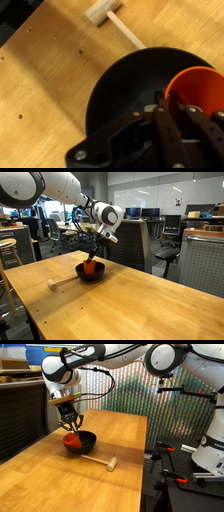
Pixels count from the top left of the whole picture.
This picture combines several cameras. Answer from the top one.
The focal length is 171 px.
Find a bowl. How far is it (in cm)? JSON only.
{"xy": [124, 86], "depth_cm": 24.4}
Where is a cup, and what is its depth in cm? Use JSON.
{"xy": [211, 87], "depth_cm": 18.4}
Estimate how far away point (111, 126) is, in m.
0.106
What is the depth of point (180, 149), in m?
0.079
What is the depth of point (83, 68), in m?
0.302
